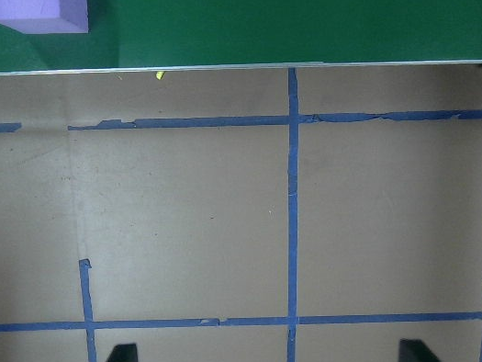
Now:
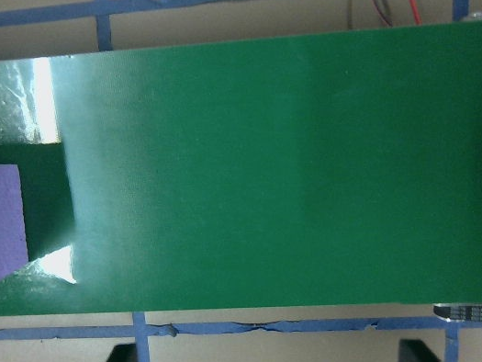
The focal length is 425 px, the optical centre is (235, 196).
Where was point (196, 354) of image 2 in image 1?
[331, 138]
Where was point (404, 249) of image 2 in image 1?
out of view
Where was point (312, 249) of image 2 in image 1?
[448, 21]
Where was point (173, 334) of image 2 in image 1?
[317, 122]
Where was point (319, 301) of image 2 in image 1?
[450, 57]
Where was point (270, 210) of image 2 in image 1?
out of view
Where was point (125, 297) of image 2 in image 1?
[325, 52]
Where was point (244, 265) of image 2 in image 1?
[405, 31]
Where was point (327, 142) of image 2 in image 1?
out of view
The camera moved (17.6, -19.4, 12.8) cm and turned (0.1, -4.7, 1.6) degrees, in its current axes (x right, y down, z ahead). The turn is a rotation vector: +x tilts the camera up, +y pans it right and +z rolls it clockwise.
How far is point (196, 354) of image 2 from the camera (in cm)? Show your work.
In image 1: (331, 138)
Lens distortion: small
Corrected for the turn = (331, 138) rotated by (-0.1, 4.7, -1.6) degrees = (367, 134)
Disparity in y = 134 − 354 = -220 px
Pixels from centre = 134 − 196 = -62 px
Depth = (focal length × move down − pixels from centre × move ahead) / disparity = (425 × (-19.4) − (-62) × 12.8) / (-220) = (-8245 − (-793.6)) / (-220) = -7451.4 / (-220) = 33.9 cm
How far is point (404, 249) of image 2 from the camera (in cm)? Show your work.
In image 1: out of view, so can't triangulate
Estimated depth ≈ 23.7 cm
